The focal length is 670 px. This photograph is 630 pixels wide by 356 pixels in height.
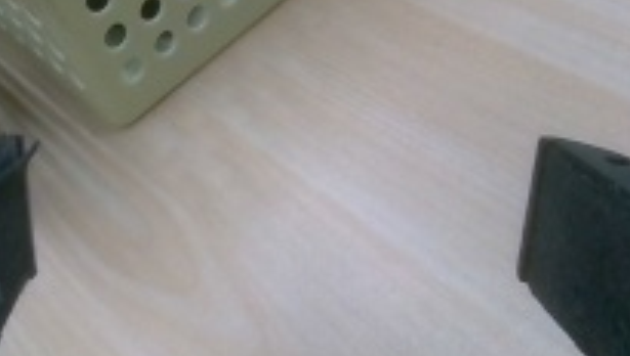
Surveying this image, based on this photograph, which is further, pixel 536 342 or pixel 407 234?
pixel 407 234

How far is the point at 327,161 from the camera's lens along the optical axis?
0.699ft

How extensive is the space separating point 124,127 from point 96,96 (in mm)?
22

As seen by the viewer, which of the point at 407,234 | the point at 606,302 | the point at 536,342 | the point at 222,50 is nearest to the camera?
the point at 606,302

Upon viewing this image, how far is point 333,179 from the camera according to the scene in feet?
0.69

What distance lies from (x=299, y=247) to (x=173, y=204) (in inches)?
1.78

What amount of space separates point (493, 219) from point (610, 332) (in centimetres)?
10.5

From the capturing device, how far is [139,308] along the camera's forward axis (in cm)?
19.4

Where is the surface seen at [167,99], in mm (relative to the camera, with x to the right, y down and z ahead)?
(-54, -29, 240)

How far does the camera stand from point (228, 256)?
0.655 feet

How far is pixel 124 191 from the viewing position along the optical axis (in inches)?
8.64

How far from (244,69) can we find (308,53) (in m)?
0.02

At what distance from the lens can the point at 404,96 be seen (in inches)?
8.77

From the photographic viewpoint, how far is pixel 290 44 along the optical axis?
0.24 metres

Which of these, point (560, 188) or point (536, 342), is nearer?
point (560, 188)

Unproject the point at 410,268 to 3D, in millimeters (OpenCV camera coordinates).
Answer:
(25, 24, 189)

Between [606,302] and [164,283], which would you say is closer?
[606,302]

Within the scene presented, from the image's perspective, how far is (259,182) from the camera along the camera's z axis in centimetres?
21.3

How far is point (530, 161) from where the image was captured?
7.95 inches

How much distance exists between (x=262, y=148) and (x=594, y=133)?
0.321 ft

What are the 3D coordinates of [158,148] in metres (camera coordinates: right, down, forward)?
(-0.055, -0.010, 0.228)

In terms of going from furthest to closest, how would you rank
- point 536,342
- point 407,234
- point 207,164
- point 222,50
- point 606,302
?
point 222,50 > point 207,164 > point 407,234 > point 536,342 > point 606,302
